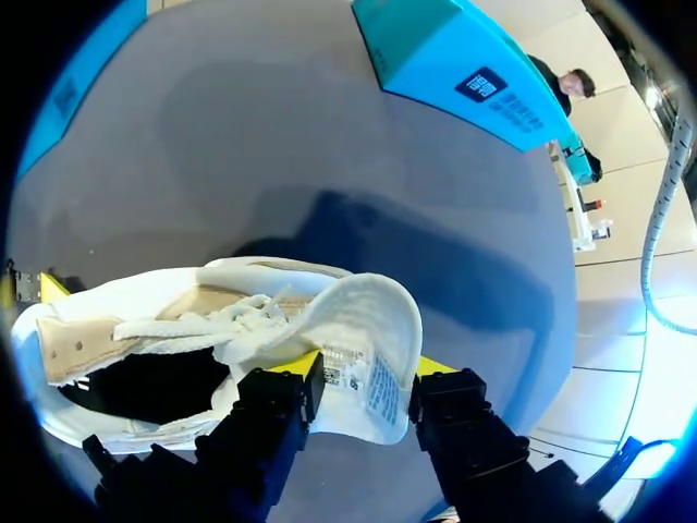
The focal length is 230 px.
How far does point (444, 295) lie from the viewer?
0.693 ft

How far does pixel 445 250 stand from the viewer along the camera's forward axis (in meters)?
0.22

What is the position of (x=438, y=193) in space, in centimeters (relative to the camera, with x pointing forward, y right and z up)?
(21.9, 7.7, 7.7)

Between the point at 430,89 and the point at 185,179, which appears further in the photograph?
the point at 430,89

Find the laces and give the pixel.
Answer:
(208, 320)

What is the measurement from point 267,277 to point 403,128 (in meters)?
0.20

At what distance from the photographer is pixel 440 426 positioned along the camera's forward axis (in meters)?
0.06

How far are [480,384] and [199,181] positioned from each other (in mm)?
203

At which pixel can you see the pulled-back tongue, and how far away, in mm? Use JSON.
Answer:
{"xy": [365, 328], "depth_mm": 114}

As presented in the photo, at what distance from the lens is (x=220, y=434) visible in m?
0.05

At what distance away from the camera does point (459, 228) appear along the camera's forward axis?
0.23 metres

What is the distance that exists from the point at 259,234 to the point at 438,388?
0.455ft

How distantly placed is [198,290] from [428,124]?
10.99 inches

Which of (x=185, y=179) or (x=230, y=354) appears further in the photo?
(x=185, y=179)

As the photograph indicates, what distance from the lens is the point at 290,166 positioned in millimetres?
156

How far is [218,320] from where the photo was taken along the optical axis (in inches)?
4.04

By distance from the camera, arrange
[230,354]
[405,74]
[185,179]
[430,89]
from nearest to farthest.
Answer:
1. [230,354]
2. [185,179]
3. [405,74]
4. [430,89]

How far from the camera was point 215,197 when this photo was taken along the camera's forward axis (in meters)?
0.13

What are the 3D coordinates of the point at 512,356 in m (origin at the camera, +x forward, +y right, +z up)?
(0.269, 0.220, -0.131)
